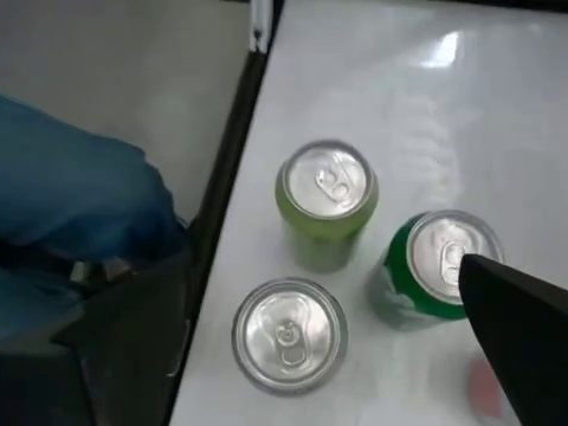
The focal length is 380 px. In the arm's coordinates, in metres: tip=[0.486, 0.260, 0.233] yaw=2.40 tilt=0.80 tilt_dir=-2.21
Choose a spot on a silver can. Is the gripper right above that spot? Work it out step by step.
Silver can: pixel (290, 333)
Going straight down, the gripper lands at: (332, 331)
Error right in the image ≈ -0.023 m
Error up in the image ≈ 0.000 m
Image right, in the arm's axes = (cos(yaw), sin(yaw)) = (cos(2.40), sin(2.40)) = (-0.737, 0.675)
Image up, in the arm's axes = (-sin(yaw), cos(yaw)) = (-0.675, -0.737)
Move = error right * image right + error up * image up = -0.023 * (-0.737, 0.675) + 0.000 * (-0.675, -0.737) = (0.017, -0.016) m
Goal = tip + move = (0.486, 0.260) + (0.017, -0.016) = (0.503, 0.244) m
Distance to move = sqrt(0.017^2 + (-0.016)^2) = 0.023 m
Lined up (within 0.02 m)? 0.023 >= 0.02, so no
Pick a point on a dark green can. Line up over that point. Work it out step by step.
Dark green can: pixel (427, 270)
Going straight down, the gripper lands at: (332, 331)
Error right in the image ≈ 0.054 m
Error up in the image ≈ 0.033 m
Image right, in the arm's axes = (cos(yaw), sin(yaw)) = (cos(2.40), sin(2.40)) = (-0.737, 0.675)
Image up, in the arm's axes = (-sin(yaw), cos(yaw)) = (-0.675, -0.737)
Move = error right * image right + error up * image up = 0.054 * (-0.737, 0.675) + 0.033 * (-0.675, -0.737) = (-0.062, 0.012) m
Goal = tip + move = (0.486, 0.260) + (-0.062, 0.012) = (0.424, 0.272) m
Distance to move = sqrt((-0.062)^2 + 0.012^2) = 0.063 m
Lined up before moving (within 0.02 m)? 0.063 >= 0.02, so no
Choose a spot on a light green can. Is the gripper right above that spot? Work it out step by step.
Light green can: pixel (326, 194)
Going straight down, the gripper lands at: (332, 331)
Error right in the image ≈ -0.001 m
Error up in the image ≈ 0.081 m
Image right, in the arm's axes = (cos(yaw), sin(yaw)) = (cos(2.40), sin(2.40)) = (-0.737, 0.675)
Image up, in the arm's axes = (-sin(yaw), cos(yaw)) = (-0.675, -0.737)
Move = error right * image right + error up * image up = -0.001 * (-0.737, 0.675) + 0.081 * (-0.675, -0.737) = (-0.054, -0.060) m
Goal = tip + move = (0.486, 0.260) + (-0.054, -0.060) = (0.432, 0.200) m
Distance to move = sqrt((-0.054)^2 + (-0.060)^2) = 0.081 m
Lined up (within 0.02 m)? 0.081 >= 0.02, so no
